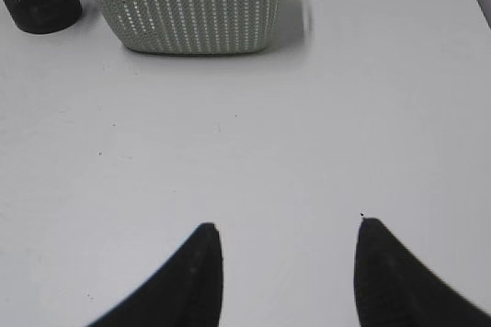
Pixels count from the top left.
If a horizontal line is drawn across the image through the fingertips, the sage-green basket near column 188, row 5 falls above it.
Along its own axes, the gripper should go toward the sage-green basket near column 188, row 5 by 9.4 centimeters left and 2.9 centimeters up.
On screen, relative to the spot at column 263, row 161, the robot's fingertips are lower.
